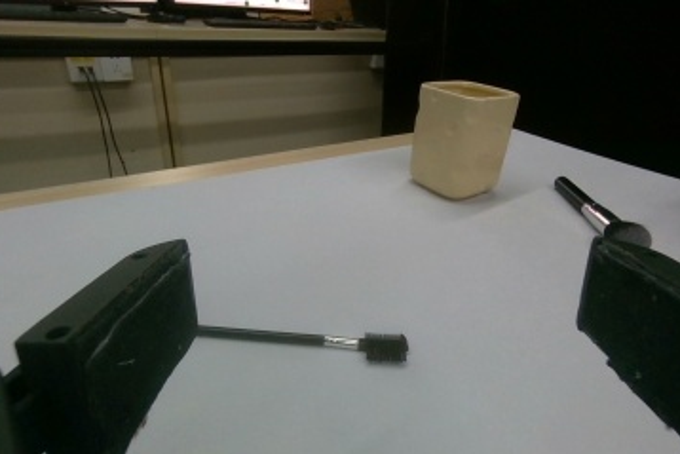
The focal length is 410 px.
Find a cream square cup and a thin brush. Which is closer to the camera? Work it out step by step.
Cream square cup: at (468, 109), depth: about 39.0 cm
Thin brush: at (382, 346), depth: about 24.2 cm
Depths: 24.2 < 39.0
Closer: thin brush
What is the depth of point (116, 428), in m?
0.064
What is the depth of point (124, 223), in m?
0.354
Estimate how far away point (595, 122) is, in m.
1.002
